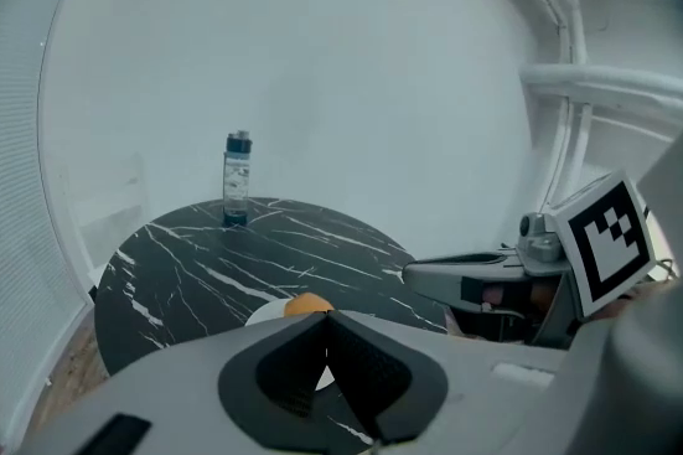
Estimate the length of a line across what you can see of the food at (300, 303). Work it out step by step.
True span ~ 5.8 cm
Opposite edges: (285, 306), (326, 300)
Span in pixels = sqrt((326 - 285)**2 + (306 - 300)**2) = 41 px
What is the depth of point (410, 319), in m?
0.33
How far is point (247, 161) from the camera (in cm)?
50.0
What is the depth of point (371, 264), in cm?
48.7
